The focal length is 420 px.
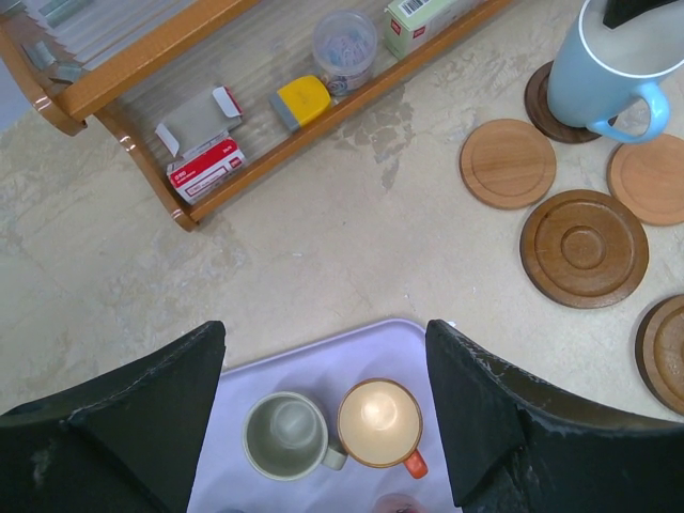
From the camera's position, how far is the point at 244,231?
0.405 metres

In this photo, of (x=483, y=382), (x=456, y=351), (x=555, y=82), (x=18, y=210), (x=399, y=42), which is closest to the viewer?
(x=483, y=382)

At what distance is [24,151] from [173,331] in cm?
26.0

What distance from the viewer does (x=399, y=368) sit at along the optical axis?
370 mm

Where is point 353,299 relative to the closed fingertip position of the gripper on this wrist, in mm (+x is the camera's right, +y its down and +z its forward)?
(14, 12, 239)

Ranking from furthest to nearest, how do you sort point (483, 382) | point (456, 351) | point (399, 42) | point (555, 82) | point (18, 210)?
point (18, 210), point (399, 42), point (555, 82), point (456, 351), point (483, 382)

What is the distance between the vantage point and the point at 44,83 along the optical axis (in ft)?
0.834

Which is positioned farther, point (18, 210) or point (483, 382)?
point (18, 210)

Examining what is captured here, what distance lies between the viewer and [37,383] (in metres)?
0.393

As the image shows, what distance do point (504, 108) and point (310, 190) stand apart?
0.209 m

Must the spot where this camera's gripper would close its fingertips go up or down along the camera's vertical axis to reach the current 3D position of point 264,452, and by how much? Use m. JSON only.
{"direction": "down", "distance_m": 0.130}

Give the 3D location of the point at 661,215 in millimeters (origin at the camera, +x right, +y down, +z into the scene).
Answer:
(287, -41, 376)

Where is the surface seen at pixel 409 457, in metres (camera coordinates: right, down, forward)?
(0.047, 0.148, 0.310)

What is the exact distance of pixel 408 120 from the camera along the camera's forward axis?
0.414m

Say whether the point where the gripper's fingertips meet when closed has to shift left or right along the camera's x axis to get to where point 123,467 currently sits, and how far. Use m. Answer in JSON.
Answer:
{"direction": "left", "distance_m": 0.035}

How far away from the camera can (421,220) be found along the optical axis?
1.299 feet

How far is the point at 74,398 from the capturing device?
0.259 feet

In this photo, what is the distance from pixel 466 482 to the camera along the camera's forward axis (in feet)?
0.336

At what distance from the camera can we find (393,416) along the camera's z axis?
31.3 cm

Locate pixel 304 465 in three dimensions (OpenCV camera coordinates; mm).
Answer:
(-34, 159, 321)

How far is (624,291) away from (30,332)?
557 millimetres

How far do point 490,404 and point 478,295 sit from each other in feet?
1.009

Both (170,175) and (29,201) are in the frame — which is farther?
(29,201)

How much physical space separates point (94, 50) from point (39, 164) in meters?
0.227

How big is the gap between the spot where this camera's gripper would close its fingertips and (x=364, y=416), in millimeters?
192

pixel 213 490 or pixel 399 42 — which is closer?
pixel 213 490

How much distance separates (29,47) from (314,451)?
34.7 centimetres
